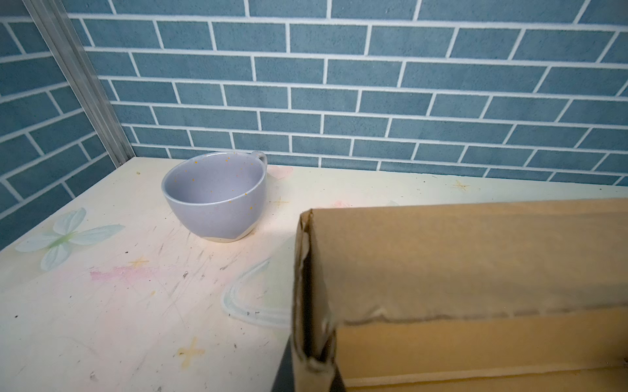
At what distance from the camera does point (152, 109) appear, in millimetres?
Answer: 447 mm
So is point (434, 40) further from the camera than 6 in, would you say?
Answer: yep
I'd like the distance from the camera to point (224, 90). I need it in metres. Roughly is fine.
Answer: 0.41 m
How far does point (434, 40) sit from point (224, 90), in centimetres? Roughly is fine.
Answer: 36 cm
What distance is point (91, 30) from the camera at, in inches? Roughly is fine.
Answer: 15 in
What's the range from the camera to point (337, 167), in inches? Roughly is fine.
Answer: 19 in
